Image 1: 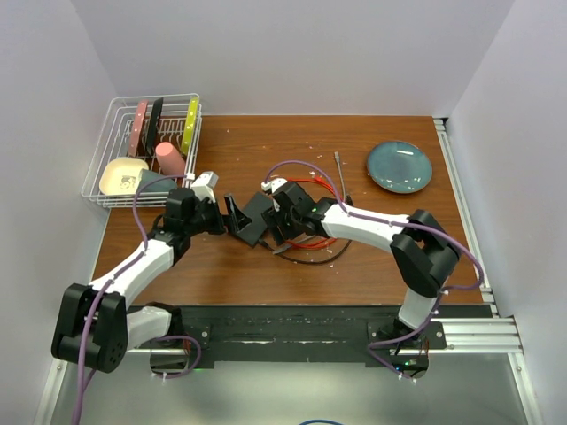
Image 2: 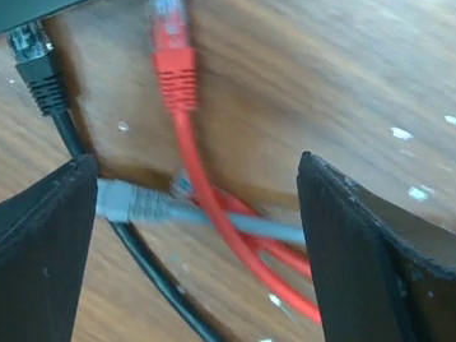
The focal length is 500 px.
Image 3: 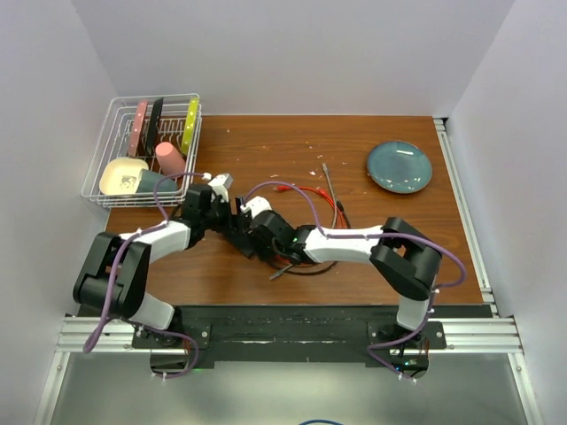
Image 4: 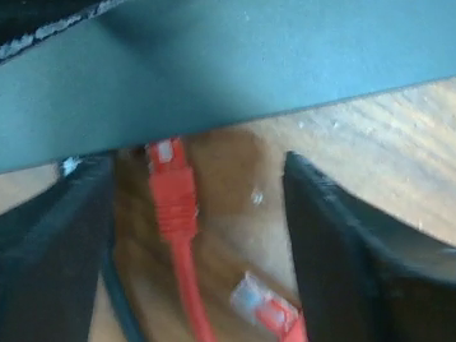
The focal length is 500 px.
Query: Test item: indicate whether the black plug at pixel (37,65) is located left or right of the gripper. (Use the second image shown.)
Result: Left
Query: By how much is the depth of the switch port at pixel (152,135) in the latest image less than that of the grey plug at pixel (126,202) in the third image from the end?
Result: 41 mm
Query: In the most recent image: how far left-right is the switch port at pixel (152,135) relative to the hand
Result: 12 mm left
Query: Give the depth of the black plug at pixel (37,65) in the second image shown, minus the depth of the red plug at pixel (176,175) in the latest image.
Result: 25 mm
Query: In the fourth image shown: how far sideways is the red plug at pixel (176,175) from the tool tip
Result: 6 mm left
